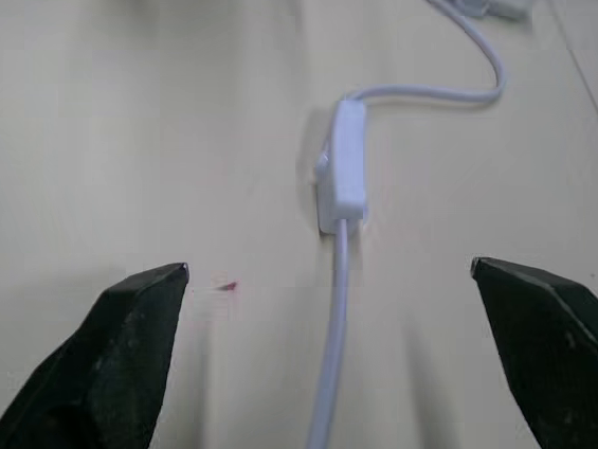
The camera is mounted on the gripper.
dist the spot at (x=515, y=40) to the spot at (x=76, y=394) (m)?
roughly 0.312 metres
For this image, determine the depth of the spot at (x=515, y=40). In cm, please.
roughly 27.5 centimetres
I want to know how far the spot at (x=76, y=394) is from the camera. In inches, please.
roughly 2.2 inches
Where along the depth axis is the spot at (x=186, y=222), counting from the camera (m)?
roughly 0.154 metres
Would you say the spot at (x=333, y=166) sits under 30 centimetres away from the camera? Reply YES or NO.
YES
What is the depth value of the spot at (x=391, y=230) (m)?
roughly 0.179 metres
